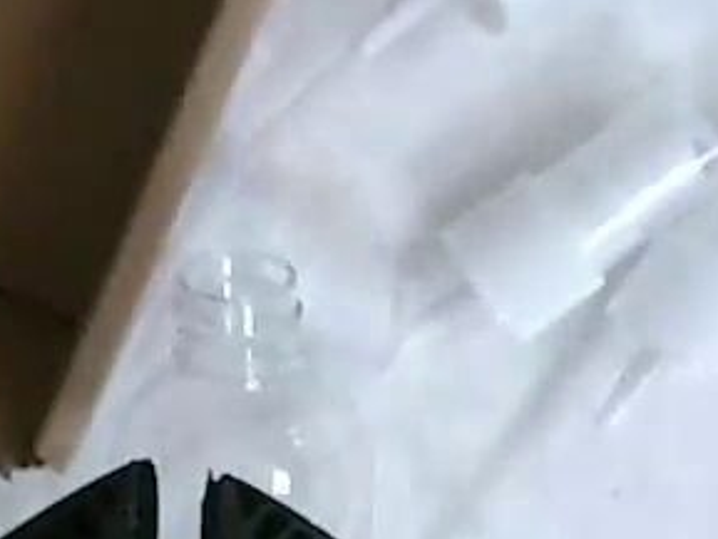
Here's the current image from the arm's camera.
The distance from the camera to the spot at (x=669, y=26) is 19 cm.
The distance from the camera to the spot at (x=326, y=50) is 19 cm.
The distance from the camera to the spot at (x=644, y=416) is 21 cm.
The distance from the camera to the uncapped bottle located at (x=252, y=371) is 20 cm.
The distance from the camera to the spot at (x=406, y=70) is 19 cm.
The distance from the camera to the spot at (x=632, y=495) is 21 cm.
